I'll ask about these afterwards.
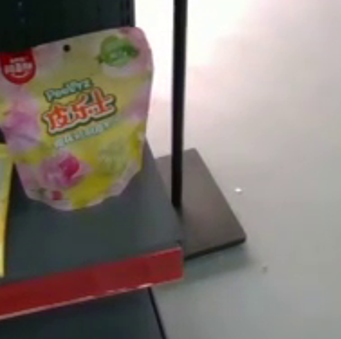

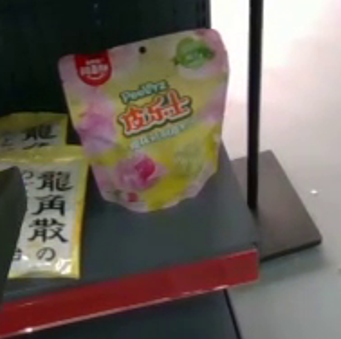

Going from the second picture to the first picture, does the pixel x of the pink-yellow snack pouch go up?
no

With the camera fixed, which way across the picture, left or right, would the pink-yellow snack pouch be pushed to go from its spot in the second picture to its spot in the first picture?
left

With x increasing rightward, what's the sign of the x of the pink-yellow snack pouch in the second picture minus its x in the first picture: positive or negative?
positive

